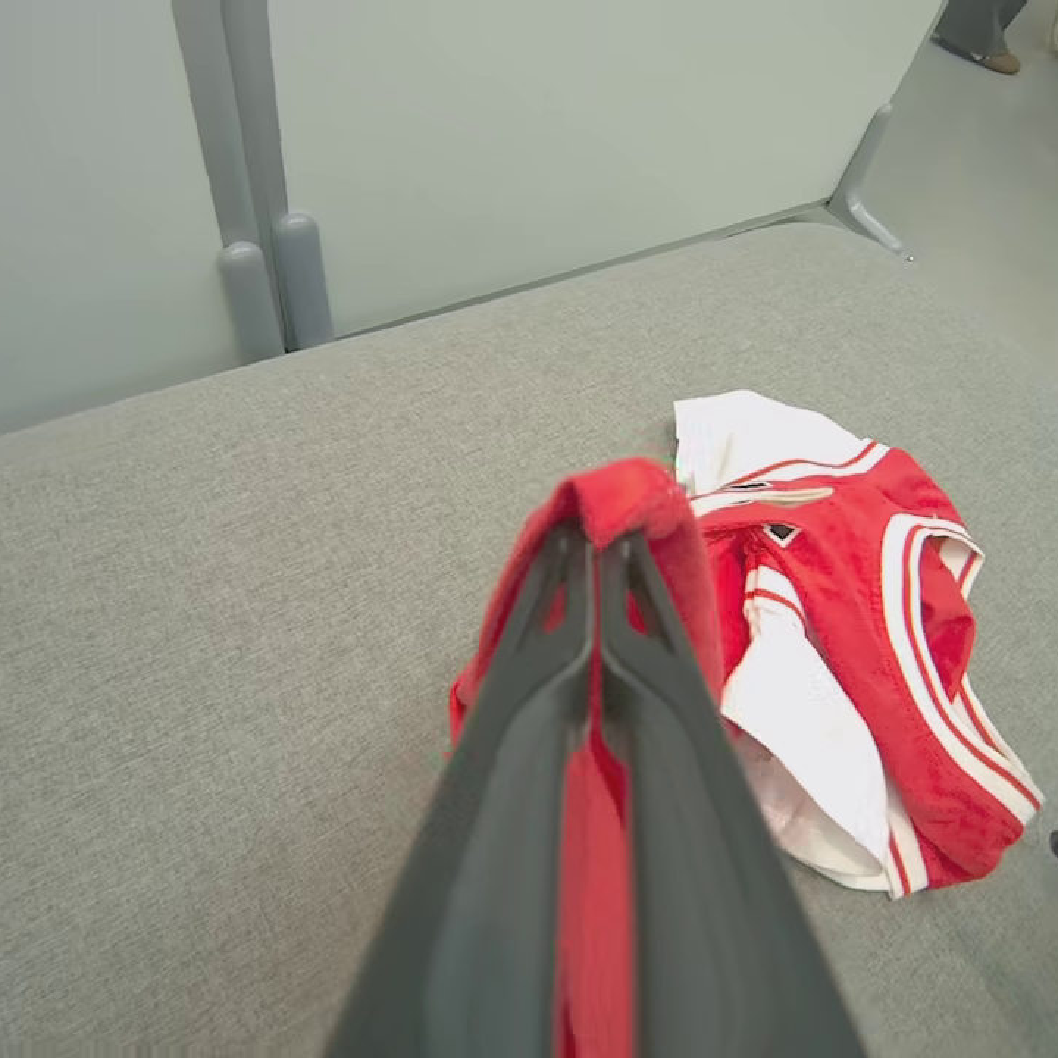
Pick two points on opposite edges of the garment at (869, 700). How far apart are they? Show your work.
Actual span: about 22.9 cm
Opposite edges: (797, 409), (916, 891)
Span in the image = sqrt((916 - 797)^2 + (891 - 409)^2) = 496 px
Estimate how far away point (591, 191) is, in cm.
83.2
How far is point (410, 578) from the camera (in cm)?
31.2
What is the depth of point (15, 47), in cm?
41.9
